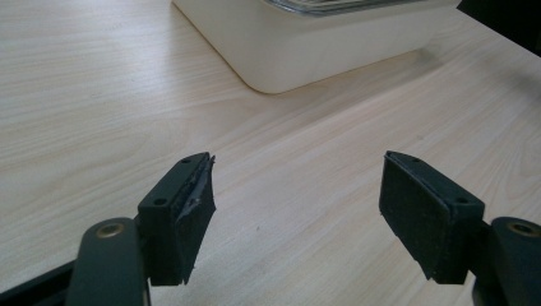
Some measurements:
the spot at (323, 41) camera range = 8.2in
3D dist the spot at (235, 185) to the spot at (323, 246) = 2.6in
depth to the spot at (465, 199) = 2.7in
